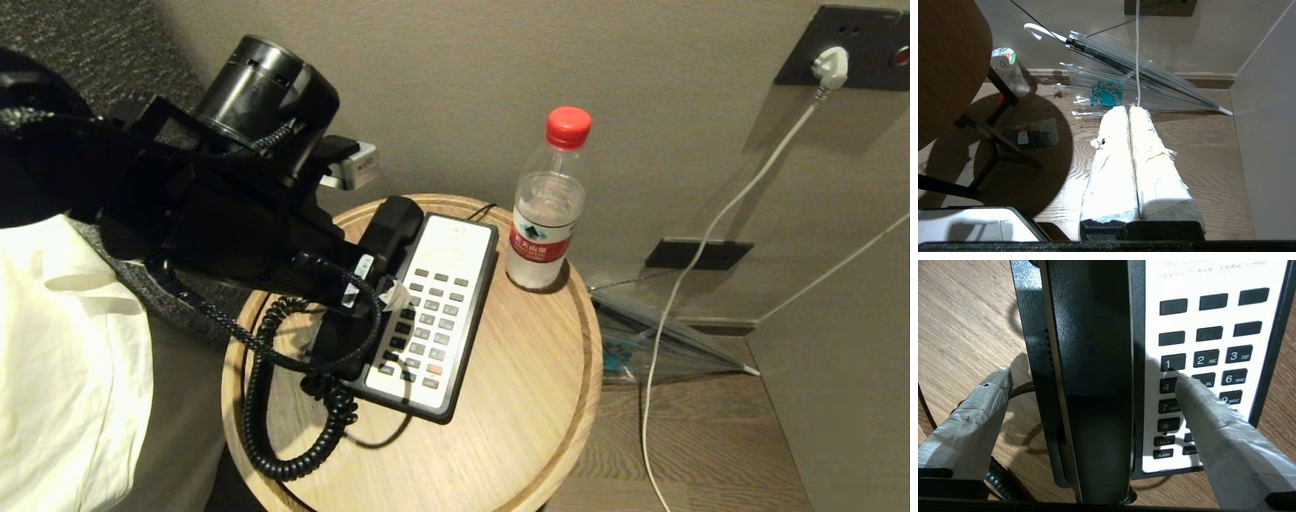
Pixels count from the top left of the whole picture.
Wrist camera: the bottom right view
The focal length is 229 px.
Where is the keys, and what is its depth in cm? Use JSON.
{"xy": [1201, 361], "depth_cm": 14.0}
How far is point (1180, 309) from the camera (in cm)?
12.7
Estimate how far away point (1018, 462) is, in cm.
21.4
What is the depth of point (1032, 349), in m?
0.124
